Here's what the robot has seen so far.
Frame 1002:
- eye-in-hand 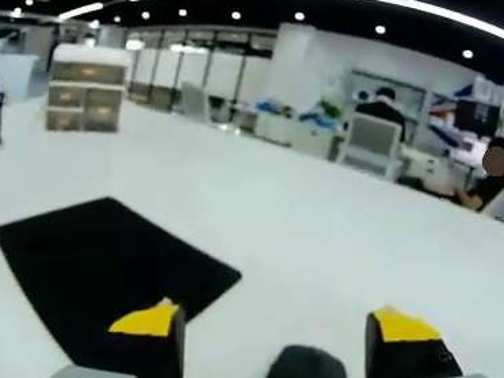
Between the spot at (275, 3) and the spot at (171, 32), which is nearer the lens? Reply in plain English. Of the two, the spot at (171, 32) and the spot at (275, 3), the one nearest the camera is the spot at (275, 3).
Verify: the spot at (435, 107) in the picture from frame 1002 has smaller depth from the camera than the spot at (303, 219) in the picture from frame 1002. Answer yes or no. No.
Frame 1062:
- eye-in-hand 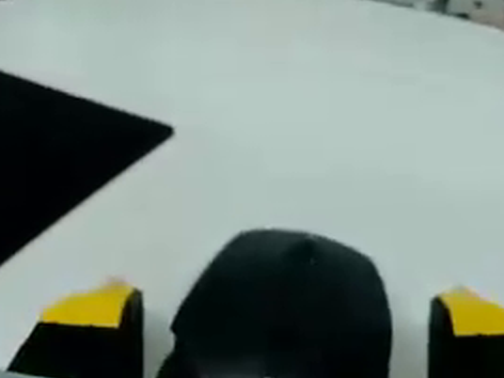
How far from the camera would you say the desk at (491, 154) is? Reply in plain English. The estimated depth of the desk at (491, 154) from the camera is 0.8 ft.
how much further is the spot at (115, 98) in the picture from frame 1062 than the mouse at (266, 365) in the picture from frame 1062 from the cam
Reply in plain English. The depth of the spot at (115, 98) in the picture from frame 1062 exceeds that of the mouse at (266, 365) in the picture from frame 1062 by 0.6 ft.
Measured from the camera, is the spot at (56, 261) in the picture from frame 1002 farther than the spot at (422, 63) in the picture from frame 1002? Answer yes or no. No.
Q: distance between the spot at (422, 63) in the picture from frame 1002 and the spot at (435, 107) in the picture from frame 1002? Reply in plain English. Straight-line distance, the spot at (422, 63) in the picture from frame 1002 to the spot at (435, 107) in the picture from frame 1002: 2.9 ft.
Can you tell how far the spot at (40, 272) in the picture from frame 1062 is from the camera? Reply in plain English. Looking through the camera, the spot at (40, 272) in the picture from frame 1062 is about 0.5 ft away.
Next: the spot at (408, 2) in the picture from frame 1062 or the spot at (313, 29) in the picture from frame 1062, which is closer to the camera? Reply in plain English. Looking at the spot at (408, 2) in the picture from frame 1062 and the spot at (313, 29) in the picture from frame 1062, the camera sits closer to the spot at (313, 29) in the picture from frame 1062.
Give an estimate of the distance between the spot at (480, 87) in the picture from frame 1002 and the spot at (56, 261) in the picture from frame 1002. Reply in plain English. In the real scene, the spot at (480, 87) in the picture from frame 1002 and the spot at (56, 261) in the picture from frame 1002 are separated by 16.8 ft, point to point.
